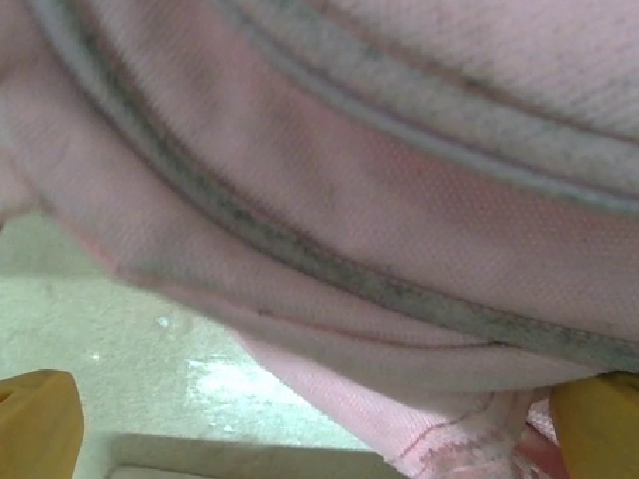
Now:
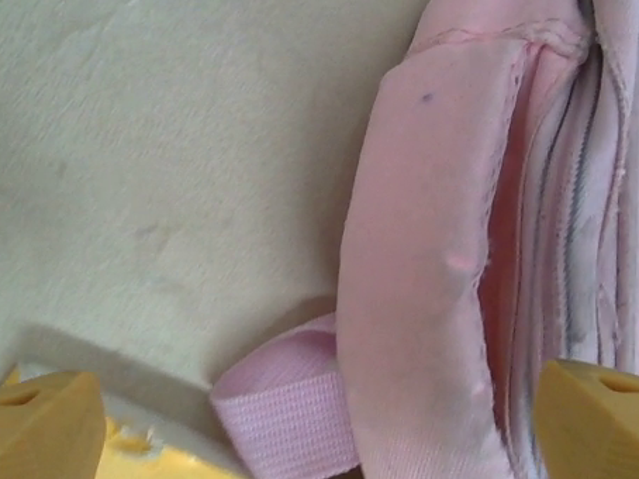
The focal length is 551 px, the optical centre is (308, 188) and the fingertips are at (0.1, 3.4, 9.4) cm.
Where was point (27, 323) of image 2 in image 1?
[102, 433]
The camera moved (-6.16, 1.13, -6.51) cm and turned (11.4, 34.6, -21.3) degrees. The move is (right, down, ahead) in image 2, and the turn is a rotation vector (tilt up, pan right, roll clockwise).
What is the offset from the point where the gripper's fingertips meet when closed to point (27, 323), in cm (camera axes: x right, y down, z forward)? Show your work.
In image 1: (102, 433)
Lens distortion: small
Corrected for the turn = (102, 433) rotated by (-11.4, -34.6, 21.3) degrees = (-821, 566)
Parallax in x = -821 - 27 = -848 px
Pixels from centre = -821 - 308 = -1129 px
Depth = (focal length * move right - pixels from centre * move ahead) / parallax = (551 * (-6.16) - (-1129) * (-6.51)) / (-848) = (-3394.16 - 7349.79) / (-848) = -10743.95 / (-848) = 12.7 cm
Right of the camera = (x - centre x) * depth / focal length = (27 - 308) * 12.7 / 551 = -6.5 cm
Down from the camera = (y - centre y) * depth / focal length = (323 - 188) * 12.7 / 551 = 3.1 cm
From the fingertips = (right, down, depth) - fingertips = (-6.5, 3.1, 12.7) - (0.1, 3.4, 9.4) = (-6.6, -0.3, 3.3) cm
Would the fingertips close on that exact spot? no
